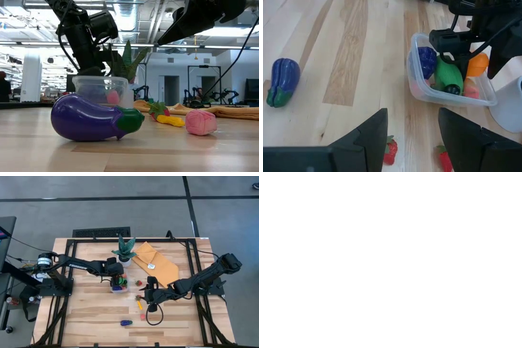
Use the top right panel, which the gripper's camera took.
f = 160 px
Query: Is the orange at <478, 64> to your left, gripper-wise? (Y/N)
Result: N
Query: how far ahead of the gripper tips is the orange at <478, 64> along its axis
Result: 0.179 meters in the pointing direction.
